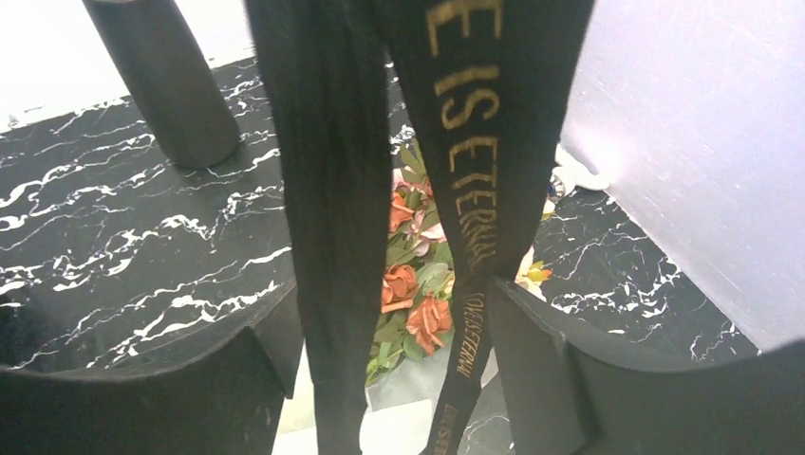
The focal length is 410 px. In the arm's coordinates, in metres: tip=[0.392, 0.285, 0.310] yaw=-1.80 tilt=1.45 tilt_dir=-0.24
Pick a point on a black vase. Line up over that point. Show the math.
Black vase: pixel (146, 35)
Spot straight below the gripper: (381, 415)
Error right in the image ≈ -0.229 m
Error up in the image ≈ 0.298 m
Image right, in the arm's axes = (cos(yaw), sin(yaw)) = (cos(-1.80), sin(-1.80)) = (-0.227, -0.974)
Image up, in the arm's axes = (-sin(yaw), cos(yaw)) = (0.974, -0.227)
Move = error right × image right + error up × image up = -0.229 × (-0.227, -0.974) + 0.298 × (0.974, -0.227) = (0.342, 0.155) m
Target = tip + move = (0.392, 0.285) + (0.342, 0.155) = (0.734, 0.440) m
Length of the move = √(0.342² + 0.155²) = 0.375 m
Lined up before moving (within 0.02 m)? 0.375 ≥ 0.02, so no
